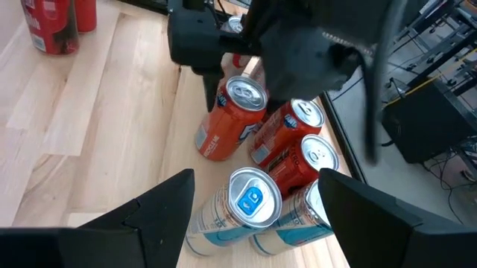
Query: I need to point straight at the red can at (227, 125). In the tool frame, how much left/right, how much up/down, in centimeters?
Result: left by 2.2 cm, down by 3.6 cm
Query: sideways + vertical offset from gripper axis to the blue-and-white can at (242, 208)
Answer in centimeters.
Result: left by 0.6 cm, down by 6.5 cm
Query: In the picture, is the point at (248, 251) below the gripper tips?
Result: yes
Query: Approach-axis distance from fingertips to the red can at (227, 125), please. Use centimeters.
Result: 18.3 cm
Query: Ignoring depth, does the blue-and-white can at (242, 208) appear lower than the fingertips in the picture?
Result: yes
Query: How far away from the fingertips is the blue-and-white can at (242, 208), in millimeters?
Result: 90 mm
